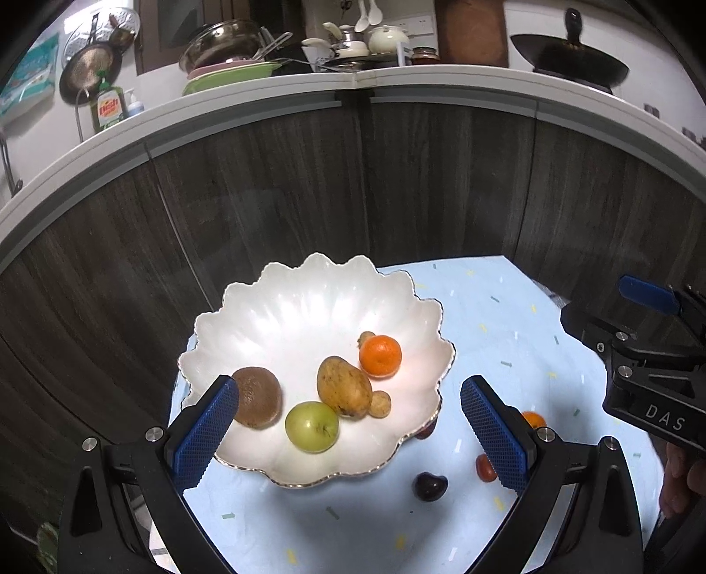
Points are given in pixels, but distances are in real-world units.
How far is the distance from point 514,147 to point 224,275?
557mm

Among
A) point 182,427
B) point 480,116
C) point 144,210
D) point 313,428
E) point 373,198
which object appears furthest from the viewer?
point 373,198

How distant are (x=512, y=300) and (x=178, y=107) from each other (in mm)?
567

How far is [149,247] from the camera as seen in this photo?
13.16 inches

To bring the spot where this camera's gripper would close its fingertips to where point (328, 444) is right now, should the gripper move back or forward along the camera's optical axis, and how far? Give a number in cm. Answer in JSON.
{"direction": "forward", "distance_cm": 8.2}

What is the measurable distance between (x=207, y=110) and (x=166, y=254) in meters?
0.24

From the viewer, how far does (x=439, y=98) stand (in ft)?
1.21

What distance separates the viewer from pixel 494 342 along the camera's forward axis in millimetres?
308

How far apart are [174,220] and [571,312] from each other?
1.574ft

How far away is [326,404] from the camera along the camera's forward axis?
0.24m

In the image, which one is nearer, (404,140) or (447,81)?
(447,81)

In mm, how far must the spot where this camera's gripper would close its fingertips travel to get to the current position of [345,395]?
109

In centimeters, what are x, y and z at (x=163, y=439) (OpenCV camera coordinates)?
(-5.8, 4.3, 6.2)

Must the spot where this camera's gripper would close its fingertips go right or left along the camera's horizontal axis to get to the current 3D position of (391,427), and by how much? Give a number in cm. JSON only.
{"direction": "right", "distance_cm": 3.9}

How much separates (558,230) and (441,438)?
0.39 m

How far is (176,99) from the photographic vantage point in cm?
24.4

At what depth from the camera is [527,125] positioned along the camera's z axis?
0.29 metres

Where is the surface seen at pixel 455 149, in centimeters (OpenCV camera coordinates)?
(19.5, -27.5, 41.5)

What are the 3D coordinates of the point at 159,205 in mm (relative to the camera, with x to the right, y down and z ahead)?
(-287, -143, 321)

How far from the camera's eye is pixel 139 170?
26.9 centimetres

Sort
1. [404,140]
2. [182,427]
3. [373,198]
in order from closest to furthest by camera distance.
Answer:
1. [182,427]
2. [404,140]
3. [373,198]

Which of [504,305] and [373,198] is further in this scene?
[373,198]

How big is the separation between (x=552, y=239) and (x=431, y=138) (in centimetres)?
29.1

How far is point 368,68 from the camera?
0.77 m

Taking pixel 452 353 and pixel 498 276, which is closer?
pixel 452 353

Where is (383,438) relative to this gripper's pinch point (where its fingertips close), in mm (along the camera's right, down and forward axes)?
(31, 89, 89)

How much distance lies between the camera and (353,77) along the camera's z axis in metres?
0.43
